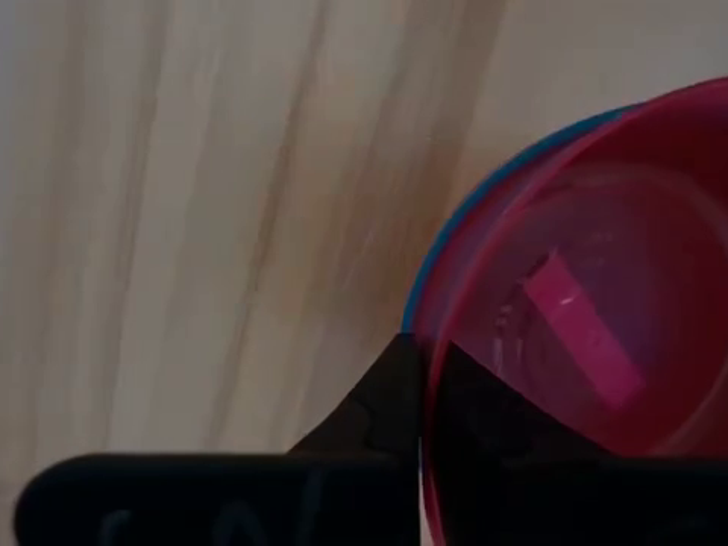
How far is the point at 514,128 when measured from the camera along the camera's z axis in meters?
0.151

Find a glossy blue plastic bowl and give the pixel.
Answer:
(443, 249)

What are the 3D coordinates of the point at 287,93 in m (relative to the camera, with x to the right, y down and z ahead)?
(-0.021, -0.050, 0.139)

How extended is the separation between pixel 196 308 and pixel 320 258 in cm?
4.0

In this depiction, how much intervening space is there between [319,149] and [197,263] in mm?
48

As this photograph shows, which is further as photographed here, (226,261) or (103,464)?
(226,261)

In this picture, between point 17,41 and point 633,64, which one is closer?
point 17,41

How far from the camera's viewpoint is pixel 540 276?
130 millimetres

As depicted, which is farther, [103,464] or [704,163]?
[704,163]

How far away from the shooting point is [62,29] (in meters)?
0.128

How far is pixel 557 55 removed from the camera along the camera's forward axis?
14.9cm

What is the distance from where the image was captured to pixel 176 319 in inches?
5.77

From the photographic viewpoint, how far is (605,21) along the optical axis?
0.149m

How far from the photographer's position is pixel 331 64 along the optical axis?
139 mm

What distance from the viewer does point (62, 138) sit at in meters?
0.133

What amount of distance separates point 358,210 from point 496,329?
0.054m

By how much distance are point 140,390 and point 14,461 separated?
0.042 m

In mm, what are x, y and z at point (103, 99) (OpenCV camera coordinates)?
(-69, -46, 132)
